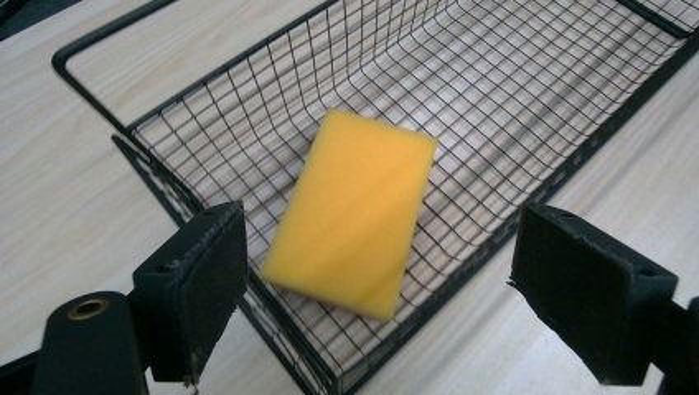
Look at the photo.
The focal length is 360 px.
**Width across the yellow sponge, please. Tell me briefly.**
From the image, the width of the yellow sponge is estimated at 2.6 inches.

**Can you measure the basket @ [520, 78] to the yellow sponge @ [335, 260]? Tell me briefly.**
The Euclidean distance from the basket @ [520, 78] to the yellow sponge @ [335, 260] measures 7.8 inches.

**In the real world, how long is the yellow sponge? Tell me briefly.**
A ruler laid along the yellow sponge would read about 4.1 inches.

